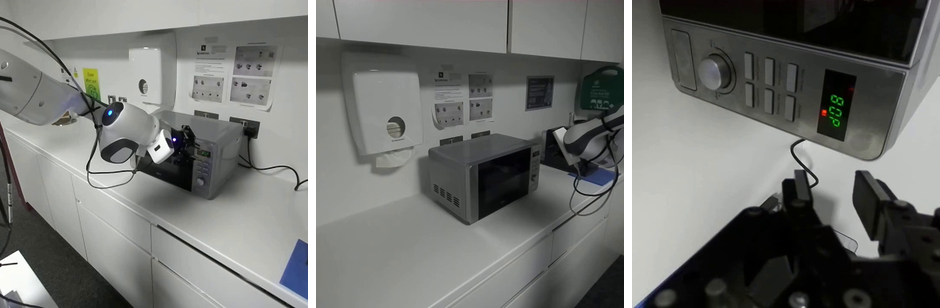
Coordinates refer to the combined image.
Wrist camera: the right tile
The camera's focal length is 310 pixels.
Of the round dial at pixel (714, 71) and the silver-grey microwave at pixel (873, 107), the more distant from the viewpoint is the round dial.
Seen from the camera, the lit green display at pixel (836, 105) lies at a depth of 23.2 centimeters.
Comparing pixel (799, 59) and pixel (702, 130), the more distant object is pixel (702, 130).
